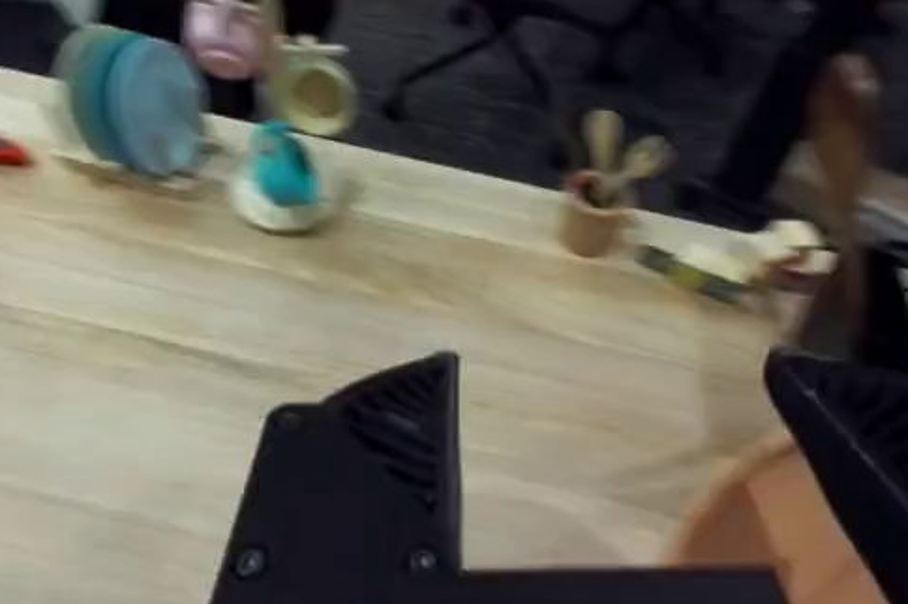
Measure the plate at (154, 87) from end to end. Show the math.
Physical size ≈ 11.6 cm
Endpoints: (154, 40), (154, 175)
Size in pixels = 175 - 40 = 135 px
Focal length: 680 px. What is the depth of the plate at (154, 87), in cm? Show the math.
Depth = focal length × physical size / size in pixels = 680 × 11.6 / 135 = 58.4 cm
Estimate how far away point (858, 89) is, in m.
0.464
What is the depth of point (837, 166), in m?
0.484
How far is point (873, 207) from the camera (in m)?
1.888
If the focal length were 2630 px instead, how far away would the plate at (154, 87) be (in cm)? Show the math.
Depth = focal length × physical size / size in pixels = 2630 × 11.6 / 135 = 226.0 cm
